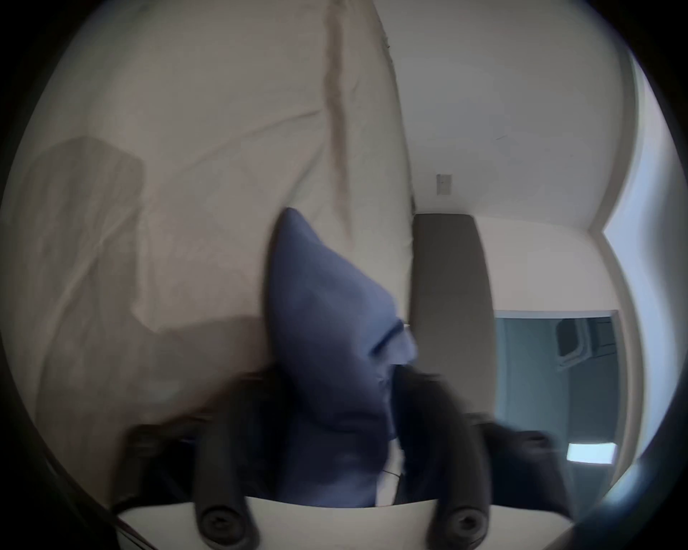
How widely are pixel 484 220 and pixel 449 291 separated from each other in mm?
821

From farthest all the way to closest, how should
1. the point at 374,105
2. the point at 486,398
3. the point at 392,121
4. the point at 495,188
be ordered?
the point at 495,188 > the point at 486,398 > the point at 392,121 > the point at 374,105

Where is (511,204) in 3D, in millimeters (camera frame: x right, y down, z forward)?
(1296, -559, 1174)

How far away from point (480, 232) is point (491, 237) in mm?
95

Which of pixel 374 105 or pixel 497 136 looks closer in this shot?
pixel 374 105

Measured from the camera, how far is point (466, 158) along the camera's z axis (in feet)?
3.46

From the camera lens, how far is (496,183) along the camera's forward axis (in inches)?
43.43

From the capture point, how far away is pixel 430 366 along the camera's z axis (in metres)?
0.85

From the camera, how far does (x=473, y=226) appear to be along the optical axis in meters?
1.27

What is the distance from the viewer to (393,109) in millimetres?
551

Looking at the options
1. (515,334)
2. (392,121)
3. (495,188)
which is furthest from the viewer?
(515,334)

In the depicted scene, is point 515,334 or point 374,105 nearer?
point 374,105

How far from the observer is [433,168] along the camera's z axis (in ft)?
3.95

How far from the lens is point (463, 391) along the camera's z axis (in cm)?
72.9

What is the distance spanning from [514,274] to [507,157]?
0.79 m

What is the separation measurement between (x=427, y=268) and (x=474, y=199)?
0.73 m

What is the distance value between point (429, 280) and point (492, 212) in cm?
88.8

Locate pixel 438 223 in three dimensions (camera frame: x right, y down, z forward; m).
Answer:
(0.694, -0.389, 1.367)

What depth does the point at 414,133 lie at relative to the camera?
3.414 ft

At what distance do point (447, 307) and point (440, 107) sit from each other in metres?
1.17

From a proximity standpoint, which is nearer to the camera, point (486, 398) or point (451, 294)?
point (486, 398)

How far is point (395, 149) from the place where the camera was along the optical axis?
1.825 ft

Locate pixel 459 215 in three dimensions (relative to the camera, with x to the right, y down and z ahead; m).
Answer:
(0.890, -0.468, 1.368)
